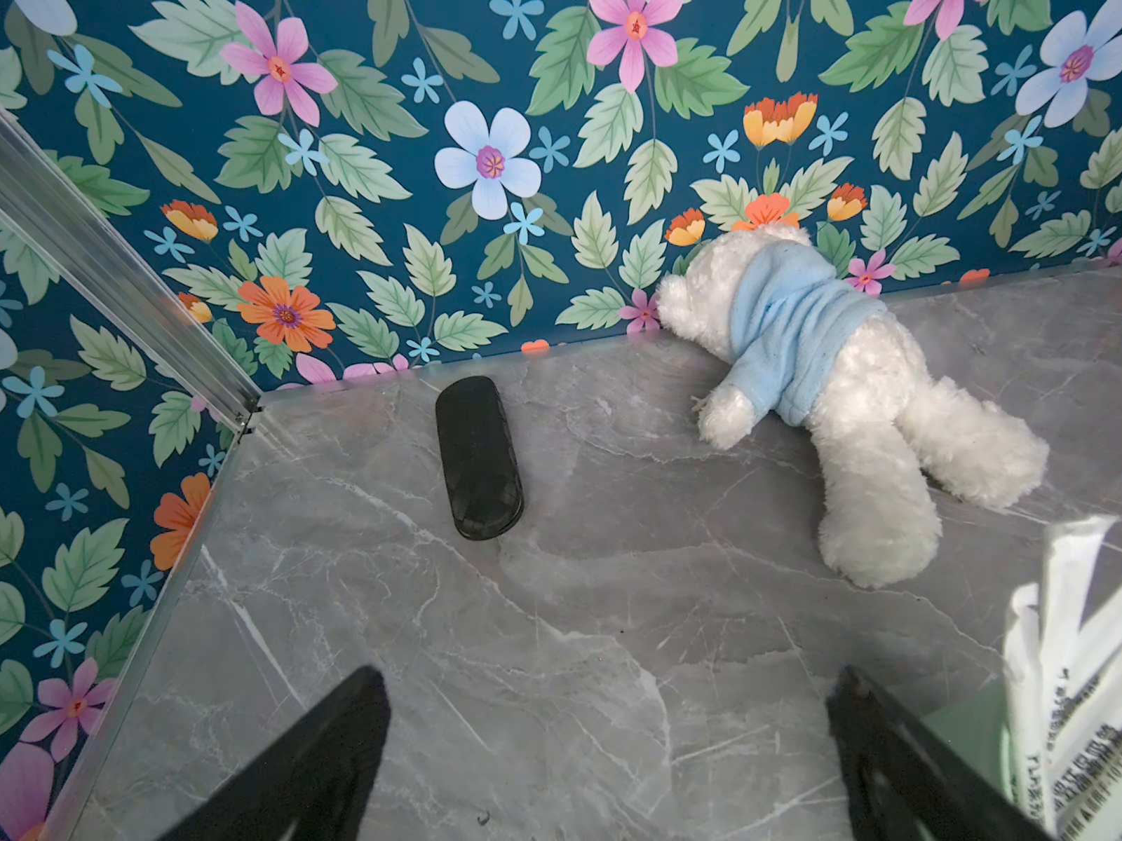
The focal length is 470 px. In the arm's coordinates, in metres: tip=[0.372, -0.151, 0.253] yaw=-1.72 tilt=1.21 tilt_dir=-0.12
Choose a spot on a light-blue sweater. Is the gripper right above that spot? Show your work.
Light-blue sweater: at (799, 310)
Spot straight below the gripper: (652, 811)
Error right in the picture ≈ 0.129 m
Error up in the picture ≈ 0.269 m
Picture right, in the arm's axes = (cos(yaw), sin(yaw)) = (cos(-1.72), sin(-1.72)) = (-0.149, -0.989)
Picture up, in the arm's axes = (-sin(yaw), cos(yaw)) = (0.989, -0.149)
Move = error right · picture right + error up · picture up = 0.129 · (-0.149, -0.989) + 0.269 · (0.989, -0.149) = (0.247, -0.168) m
New position = tip + move = (0.372, -0.151) + (0.247, -0.168) = (0.619, -0.319) m
Length of the move = √(0.247² + (-0.168)²) = 0.299 m
Lined up (within 0.02 m)? 0.299 ≥ 0.02, so no
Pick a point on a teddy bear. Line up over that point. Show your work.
Teddy bear: at (818, 348)
Spot straight below the gripper: (652, 811)
Error right in the picture ≈ 0.137 m
Error up in the picture ≈ 0.240 m
Picture right, in the arm's axes = (cos(yaw), sin(yaw)) = (cos(-1.72), sin(-1.72)) = (-0.149, -0.989)
Picture up, in the arm's axes = (-sin(yaw), cos(yaw)) = (0.989, -0.149)
Move = error right · picture right + error up · picture up = 0.137 · (-0.149, -0.989) + 0.240 · (0.989, -0.149) = (0.217, -0.171) m
New position = tip + move = (0.372, -0.151) + (0.217, -0.171) = (0.589, -0.322) m
Length of the move = √(0.217² + (-0.171)²) = 0.276 m
Lined up already (within 0.02 m)? 0.276 ≥ 0.02, so no
